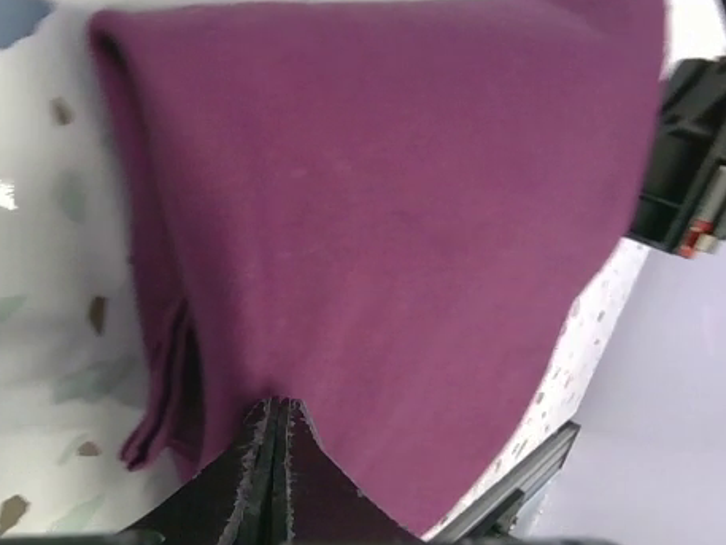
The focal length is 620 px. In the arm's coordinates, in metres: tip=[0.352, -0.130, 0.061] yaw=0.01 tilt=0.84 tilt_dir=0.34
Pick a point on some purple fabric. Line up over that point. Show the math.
Purple fabric: pixel (386, 186)
Going straight down, the gripper lands at: (154, 316)
Offset right in the image ≈ 0.041 m
Offset up in the image ≈ 0.042 m
Image right, in the arm's axes = (cos(yaw), sin(yaw)) = (cos(0.01), sin(0.01)) = (1.000, 0.010)
Image up, in the arm's axes = (-sin(yaw), cos(yaw)) = (-0.010, 1.000)
Move = offset right × image right + offset up × image up = 0.041 × (1.000, 0.010) + 0.042 × (-0.010, 1.000) = (0.041, 0.042) m
Goal = tip + move = (0.352, -0.130) + (0.041, 0.042) = (0.393, -0.088) m
Length of the move = √(0.041² + 0.042²) = 0.059 m
Lined up already (within 0.02 m)? 0.059 ≥ 0.02, so no
